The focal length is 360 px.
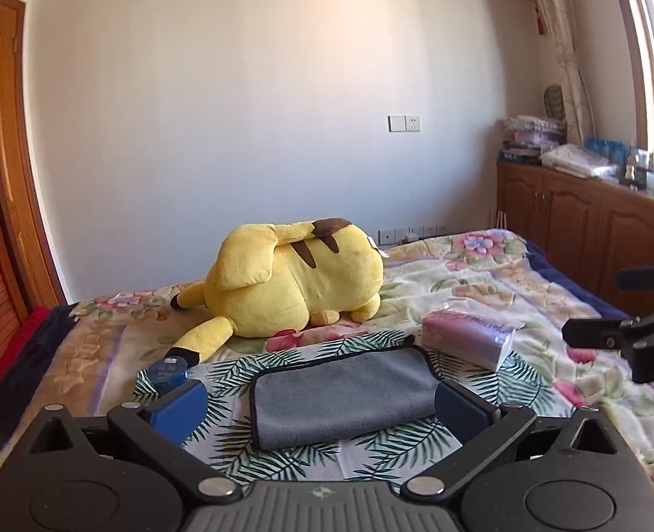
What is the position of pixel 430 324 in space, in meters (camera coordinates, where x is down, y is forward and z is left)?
(0.098, 0.579, -0.177)

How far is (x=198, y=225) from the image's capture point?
1612 millimetres

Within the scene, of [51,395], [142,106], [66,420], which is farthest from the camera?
[142,106]

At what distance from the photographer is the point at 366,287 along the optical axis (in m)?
0.730

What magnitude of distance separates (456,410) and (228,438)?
40.7 cm

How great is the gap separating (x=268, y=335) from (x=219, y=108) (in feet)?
3.977

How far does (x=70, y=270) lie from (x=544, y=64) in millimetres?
2928

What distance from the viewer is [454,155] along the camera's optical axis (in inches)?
68.25

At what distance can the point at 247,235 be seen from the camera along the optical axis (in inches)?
26.78

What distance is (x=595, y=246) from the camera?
46.43 inches

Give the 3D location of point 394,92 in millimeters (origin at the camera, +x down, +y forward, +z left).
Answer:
(-861, 1575, -327)

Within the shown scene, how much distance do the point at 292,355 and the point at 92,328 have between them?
19.86 inches

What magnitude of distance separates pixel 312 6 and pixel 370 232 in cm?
119.8

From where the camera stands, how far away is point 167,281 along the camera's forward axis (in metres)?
1.670

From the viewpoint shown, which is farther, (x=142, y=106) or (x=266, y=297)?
(x=142, y=106)

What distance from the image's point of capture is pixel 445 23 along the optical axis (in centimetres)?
148.1

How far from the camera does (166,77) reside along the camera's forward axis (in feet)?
4.390

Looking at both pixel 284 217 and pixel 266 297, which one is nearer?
pixel 266 297

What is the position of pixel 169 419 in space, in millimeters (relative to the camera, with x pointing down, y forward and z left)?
(49, 100, 52)

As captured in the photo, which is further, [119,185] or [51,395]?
[119,185]

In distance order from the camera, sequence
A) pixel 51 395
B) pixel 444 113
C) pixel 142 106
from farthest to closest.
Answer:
pixel 444 113 → pixel 142 106 → pixel 51 395

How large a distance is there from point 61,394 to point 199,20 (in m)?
1.598

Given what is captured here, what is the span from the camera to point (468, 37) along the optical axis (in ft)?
4.983
